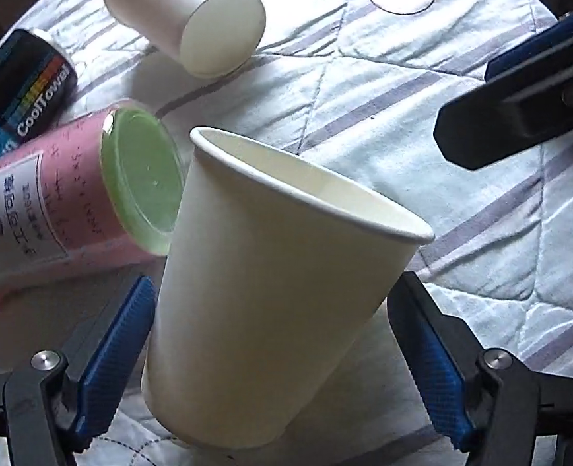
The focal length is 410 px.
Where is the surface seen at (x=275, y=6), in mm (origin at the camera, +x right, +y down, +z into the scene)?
(-6, -132, 213)

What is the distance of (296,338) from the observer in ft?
0.314

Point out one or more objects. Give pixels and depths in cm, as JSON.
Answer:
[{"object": "black-blue CoolTowel can", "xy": [7, 107], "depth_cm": 19.6}, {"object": "white paper cup", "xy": [271, 299], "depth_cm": 9.0}, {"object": "green lid", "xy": [148, 179], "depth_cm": 15.0}, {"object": "quilted round table", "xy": [509, 200], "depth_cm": 14.0}]

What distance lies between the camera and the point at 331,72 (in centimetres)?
18.5

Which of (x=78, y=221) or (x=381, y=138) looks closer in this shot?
(x=78, y=221)

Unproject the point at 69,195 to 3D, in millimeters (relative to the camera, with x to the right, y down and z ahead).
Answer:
(-77, -11, 130)

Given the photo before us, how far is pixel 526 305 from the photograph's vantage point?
0.423 feet

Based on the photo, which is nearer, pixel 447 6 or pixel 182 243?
pixel 182 243

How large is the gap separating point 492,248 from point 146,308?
0.120 meters

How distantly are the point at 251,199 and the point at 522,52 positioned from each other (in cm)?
13.4

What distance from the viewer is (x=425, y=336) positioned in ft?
0.306

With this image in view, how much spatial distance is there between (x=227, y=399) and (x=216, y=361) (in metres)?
0.013

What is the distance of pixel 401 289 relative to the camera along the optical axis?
11.5 cm

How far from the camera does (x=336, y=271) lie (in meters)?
0.087

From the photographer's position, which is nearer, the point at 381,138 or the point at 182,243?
the point at 182,243

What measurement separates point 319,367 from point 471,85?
0.447ft

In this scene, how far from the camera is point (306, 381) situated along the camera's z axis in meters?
0.108

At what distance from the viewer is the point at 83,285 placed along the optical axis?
18.2 cm
